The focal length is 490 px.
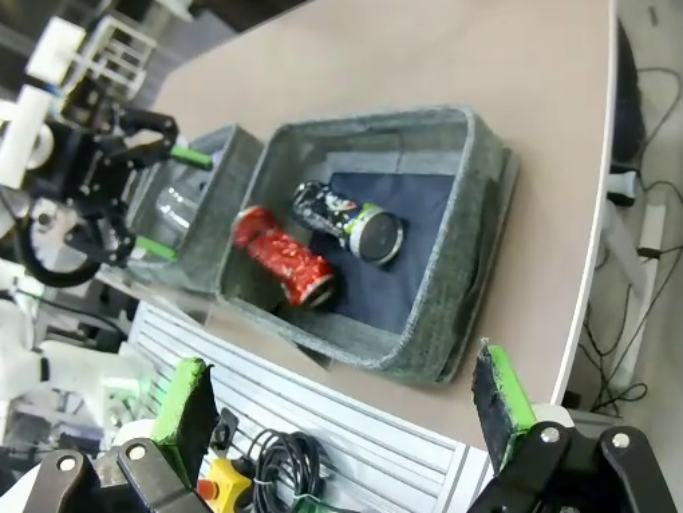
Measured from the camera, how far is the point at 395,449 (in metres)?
0.561

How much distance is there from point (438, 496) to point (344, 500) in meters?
0.137

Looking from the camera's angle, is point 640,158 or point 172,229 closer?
point 172,229

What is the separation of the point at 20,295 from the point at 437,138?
253.6 cm

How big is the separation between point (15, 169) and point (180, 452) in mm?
302

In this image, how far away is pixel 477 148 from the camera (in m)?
0.357

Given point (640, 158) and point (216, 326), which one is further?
point (640, 158)

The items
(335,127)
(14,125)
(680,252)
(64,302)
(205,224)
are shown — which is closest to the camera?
(14,125)

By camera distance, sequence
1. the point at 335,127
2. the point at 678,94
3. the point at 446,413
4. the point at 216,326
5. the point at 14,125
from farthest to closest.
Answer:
the point at 678,94 → the point at 216,326 → the point at 335,127 → the point at 446,413 → the point at 14,125

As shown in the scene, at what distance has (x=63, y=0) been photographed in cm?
437.4

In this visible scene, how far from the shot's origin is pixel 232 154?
0.607 metres

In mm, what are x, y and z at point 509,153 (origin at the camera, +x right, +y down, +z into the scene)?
(146, -89, 398)

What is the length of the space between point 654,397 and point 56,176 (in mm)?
1217

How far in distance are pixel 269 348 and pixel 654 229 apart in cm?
104.5

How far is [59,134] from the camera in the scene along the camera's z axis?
14.23 inches

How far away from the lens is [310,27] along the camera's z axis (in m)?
0.764

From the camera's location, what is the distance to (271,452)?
681mm

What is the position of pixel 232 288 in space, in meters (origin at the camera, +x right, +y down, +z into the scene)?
(-0.125, 0.037, 0.547)

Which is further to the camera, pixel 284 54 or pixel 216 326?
pixel 284 54

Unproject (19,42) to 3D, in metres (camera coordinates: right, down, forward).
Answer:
(-3.750, -2.501, 4.404)

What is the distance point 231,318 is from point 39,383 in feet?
2.021

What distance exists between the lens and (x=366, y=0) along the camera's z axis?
67.5 cm

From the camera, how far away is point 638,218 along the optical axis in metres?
1.120
